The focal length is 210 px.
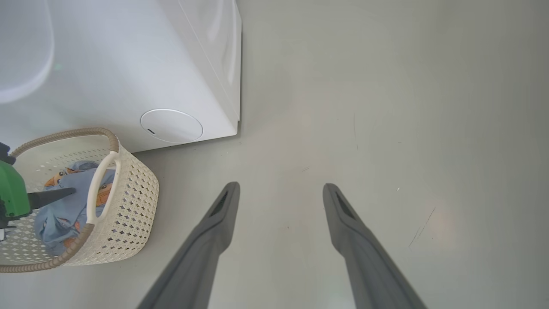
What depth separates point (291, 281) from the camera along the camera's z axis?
0.30 m

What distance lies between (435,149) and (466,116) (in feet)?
0.31

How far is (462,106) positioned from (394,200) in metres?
0.23

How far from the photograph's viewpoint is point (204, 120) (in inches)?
14.80

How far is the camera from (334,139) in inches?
15.70

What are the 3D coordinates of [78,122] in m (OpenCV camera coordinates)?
(-0.338, -0.053, 0.359)

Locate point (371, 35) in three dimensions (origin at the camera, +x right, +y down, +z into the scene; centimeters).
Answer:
(24.1, -28.9, 51.3)

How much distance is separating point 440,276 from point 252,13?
0.78 m

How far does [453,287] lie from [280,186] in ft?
0.90

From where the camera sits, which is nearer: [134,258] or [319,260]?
[319,260]

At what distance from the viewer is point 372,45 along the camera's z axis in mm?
496

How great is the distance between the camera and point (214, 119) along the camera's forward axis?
37.6cm

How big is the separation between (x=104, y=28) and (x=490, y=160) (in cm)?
55.6

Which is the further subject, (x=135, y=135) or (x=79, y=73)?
(x=135, y=135)

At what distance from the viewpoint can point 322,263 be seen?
0.31m

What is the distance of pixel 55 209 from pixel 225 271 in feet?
1.02

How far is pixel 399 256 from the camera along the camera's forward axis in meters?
0.29

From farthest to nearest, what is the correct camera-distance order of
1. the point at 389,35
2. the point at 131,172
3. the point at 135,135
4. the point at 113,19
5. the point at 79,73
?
the point at 389,35 > the point at 135,135 > the point at 131,172 > the point at 79,73 > the point at 113,19

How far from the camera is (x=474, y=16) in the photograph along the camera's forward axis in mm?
478

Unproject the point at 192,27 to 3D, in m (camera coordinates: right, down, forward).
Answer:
(-0.108, -0.170, 0.282)

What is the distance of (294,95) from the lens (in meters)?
0.47

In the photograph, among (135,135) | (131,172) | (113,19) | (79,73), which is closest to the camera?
(113,19)

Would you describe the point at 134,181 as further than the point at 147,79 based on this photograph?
Yes
